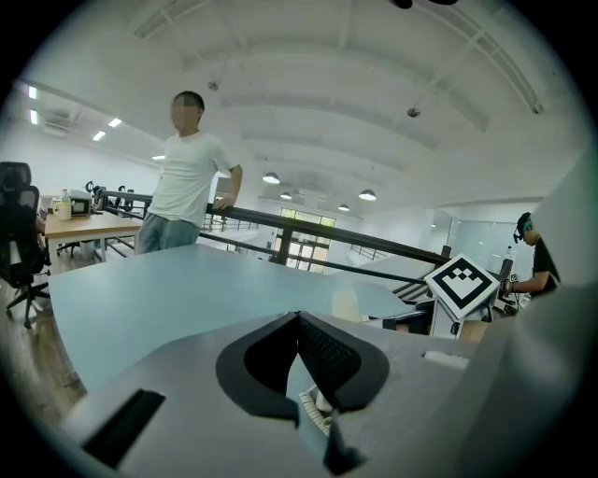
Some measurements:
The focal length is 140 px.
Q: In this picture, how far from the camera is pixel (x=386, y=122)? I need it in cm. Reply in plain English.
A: Pixel (x=386, y=122) has a depth from the camera of 227.7 centimeters.
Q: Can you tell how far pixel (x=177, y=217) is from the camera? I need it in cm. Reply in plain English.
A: Pixel (x=177, y=217) has a depth from the camera of 72.3 centimeters.
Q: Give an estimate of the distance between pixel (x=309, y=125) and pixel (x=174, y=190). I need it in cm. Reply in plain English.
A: The real-world distance between pixel (x=309, y=125) and pixel (x=174, y=190) is approximately 371.4 centimeters.
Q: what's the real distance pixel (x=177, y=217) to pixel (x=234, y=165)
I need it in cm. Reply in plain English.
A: Pixel (x=177, y=217) and pixel (x=234, y=165) sit about 51.7 centimeters from each other.
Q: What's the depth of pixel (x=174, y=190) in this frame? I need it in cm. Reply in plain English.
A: Pixel (x=174, y=190) appears at a camera distance of 69.3 centimeters.
